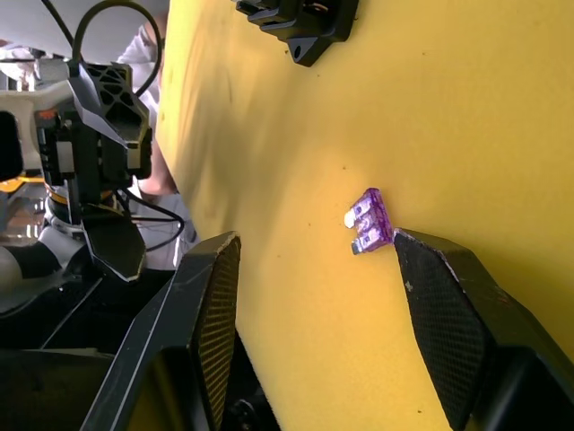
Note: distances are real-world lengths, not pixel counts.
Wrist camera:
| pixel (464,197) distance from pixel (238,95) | 19 cm |
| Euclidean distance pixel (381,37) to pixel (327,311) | 10 cm |
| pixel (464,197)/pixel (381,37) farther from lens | pixel (381,37) |
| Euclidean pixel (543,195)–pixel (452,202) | 2 cm |
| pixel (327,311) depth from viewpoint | 14 cm |
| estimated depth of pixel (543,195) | 8 cm |
